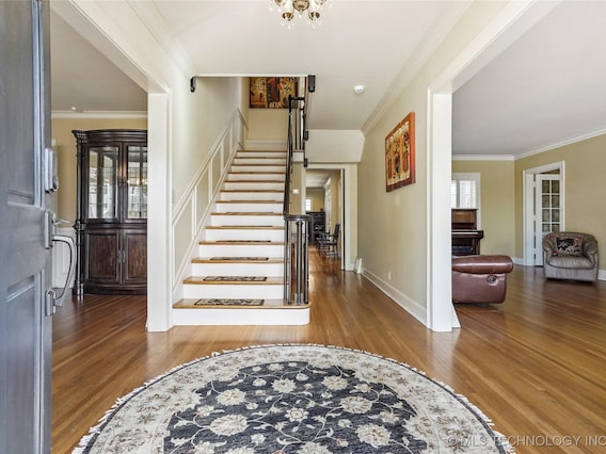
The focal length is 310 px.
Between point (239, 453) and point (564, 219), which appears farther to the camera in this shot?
point (564, 219)

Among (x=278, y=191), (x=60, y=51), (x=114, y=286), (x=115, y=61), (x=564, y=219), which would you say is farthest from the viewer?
(x=564, y=219)

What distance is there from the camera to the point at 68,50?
121 inches

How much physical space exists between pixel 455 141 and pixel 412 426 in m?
6.24

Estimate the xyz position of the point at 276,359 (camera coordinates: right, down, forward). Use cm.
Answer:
(-19, 95, 223)

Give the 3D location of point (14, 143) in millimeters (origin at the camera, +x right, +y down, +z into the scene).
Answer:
(-615, -178, 662)

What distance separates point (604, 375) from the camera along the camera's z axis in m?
2.03

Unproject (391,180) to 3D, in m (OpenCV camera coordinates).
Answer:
(1.17, -0.62, 4.16)

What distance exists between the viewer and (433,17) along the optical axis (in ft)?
8.24

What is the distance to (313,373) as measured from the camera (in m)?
2.02

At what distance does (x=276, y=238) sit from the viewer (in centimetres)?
414

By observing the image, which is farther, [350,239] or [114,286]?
[350,239]

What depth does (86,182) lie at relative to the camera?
14.1ft

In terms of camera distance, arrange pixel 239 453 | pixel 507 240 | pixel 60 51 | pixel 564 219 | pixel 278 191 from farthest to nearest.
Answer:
pixel 507 240
pixel 564 219
pixel 278 191
pixel 60 51
pixel 239 453

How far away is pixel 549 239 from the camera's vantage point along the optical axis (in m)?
5.95

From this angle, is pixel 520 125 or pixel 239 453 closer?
pixel 239 453

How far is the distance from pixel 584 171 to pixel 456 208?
239cm

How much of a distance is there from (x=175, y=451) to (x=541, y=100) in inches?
222

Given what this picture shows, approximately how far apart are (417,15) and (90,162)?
4.38m

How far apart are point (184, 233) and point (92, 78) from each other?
7.25ft

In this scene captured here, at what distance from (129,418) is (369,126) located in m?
4.98

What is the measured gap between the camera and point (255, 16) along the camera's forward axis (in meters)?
2.51

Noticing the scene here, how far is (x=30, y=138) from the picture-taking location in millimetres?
735
